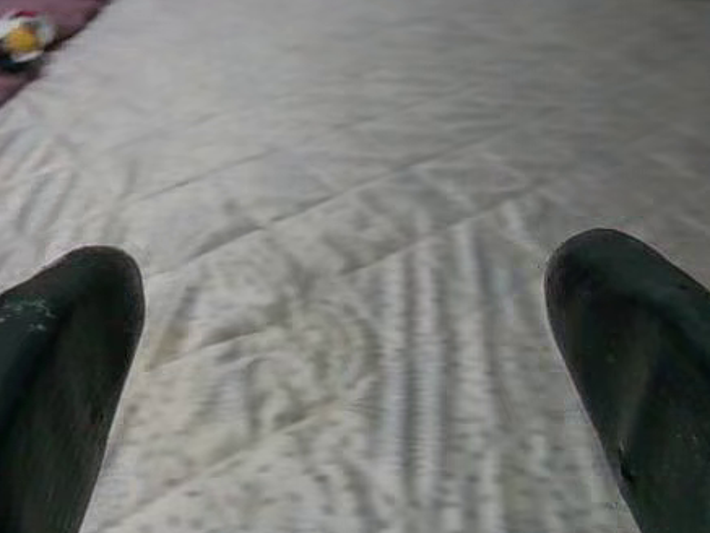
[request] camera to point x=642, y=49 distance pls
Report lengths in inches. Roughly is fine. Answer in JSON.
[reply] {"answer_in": 41}
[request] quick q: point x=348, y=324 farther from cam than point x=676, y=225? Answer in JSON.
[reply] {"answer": false}
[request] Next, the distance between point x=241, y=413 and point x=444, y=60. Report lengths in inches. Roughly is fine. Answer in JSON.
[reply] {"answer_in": 25}
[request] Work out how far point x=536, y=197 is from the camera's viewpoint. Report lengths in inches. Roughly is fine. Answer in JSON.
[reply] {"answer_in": 28}
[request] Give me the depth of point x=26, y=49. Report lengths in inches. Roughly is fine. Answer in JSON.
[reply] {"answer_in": 31}
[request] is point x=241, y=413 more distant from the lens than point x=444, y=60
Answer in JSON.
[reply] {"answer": false}
